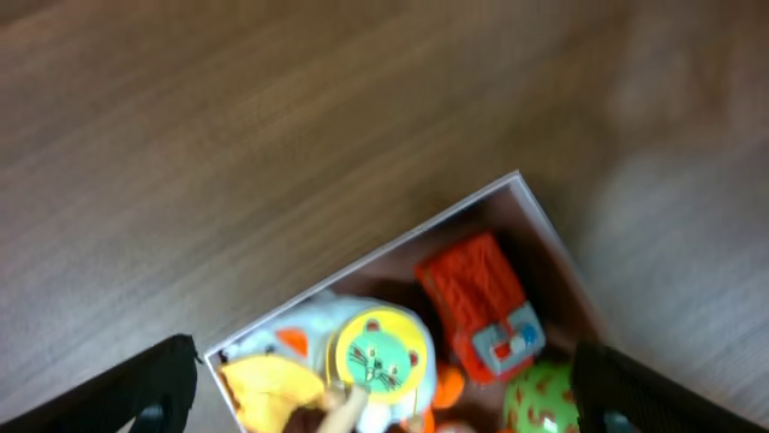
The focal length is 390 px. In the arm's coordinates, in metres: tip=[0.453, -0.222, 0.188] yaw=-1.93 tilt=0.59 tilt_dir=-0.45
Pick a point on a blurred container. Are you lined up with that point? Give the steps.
Blurred container: at (369, 265)
Spot straight below the gripper: (370, 306)
Offset right in the image ≈ 0.001 m
Offset up in the image ≈ 0.024 m
Image right, in the arm's axes = (cos(yaw), sin(yaw)) = (cos(-1.93), sin(-1.93)) = (-0.352, -0.936)
Image up, in the arm's axes = (-sin(yaw), cos(yaw)) = (0.936, -0.352)
Move = offset right · image right + offset up · image up = 0.001 · (-0.352, -0.936) + 0.024 · (0.936, -0.352) = (0.022, -0.009) m
Goal = tip + move = (0.453, -0.222) + (0.022, -0.009) = (0.475, -0.231) m
Length of the move = √(0.022² + (-0.009)²) = 0.024 m
Lined up (within 0.02 m)? 0.024 ≥ 0.02, so no
